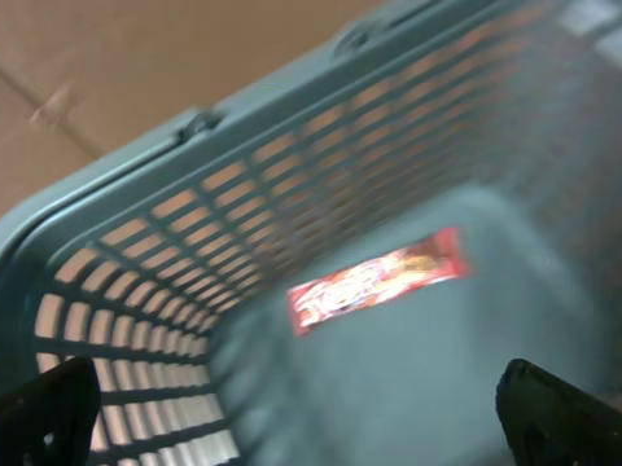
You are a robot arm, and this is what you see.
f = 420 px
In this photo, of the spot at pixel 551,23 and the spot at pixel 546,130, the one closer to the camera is the spot at pixel 551,23.
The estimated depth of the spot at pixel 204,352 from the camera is 42.4 cm.
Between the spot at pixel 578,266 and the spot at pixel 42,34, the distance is 49.6 cm.
